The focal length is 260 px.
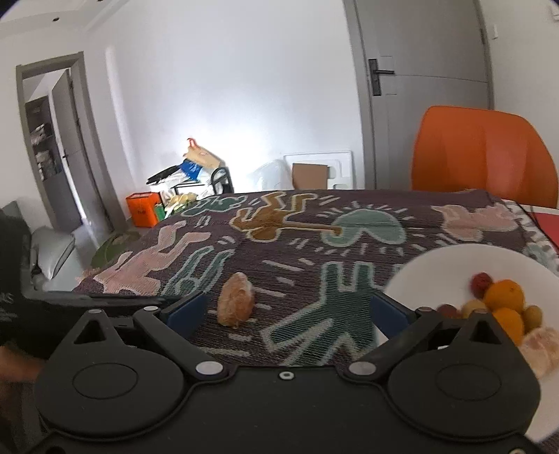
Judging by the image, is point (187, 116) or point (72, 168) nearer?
point (187, 116)

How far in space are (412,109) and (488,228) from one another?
133.6 cm

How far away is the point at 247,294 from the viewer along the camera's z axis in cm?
25.0

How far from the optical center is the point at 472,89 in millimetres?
1089

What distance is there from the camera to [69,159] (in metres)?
2.19

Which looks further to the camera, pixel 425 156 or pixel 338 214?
pixel 425 156

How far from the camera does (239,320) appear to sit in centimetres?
23.4

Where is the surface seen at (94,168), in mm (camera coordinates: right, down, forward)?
(-2017, -658, 2136)

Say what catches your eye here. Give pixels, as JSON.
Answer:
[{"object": "pale peeled fruit", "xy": [539, 349]}]

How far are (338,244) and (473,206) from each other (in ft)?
0.82

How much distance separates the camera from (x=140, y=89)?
1817 mm

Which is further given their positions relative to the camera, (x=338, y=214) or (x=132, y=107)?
(x=132, y=107)

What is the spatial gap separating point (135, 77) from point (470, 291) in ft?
8.62

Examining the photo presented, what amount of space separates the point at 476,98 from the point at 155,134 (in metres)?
2.49

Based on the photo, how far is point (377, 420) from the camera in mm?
39

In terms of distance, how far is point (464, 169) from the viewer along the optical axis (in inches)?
22.17

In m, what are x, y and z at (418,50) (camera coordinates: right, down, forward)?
(0.770, -1.051, 1.102)

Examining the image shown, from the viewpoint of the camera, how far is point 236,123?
173.6cm
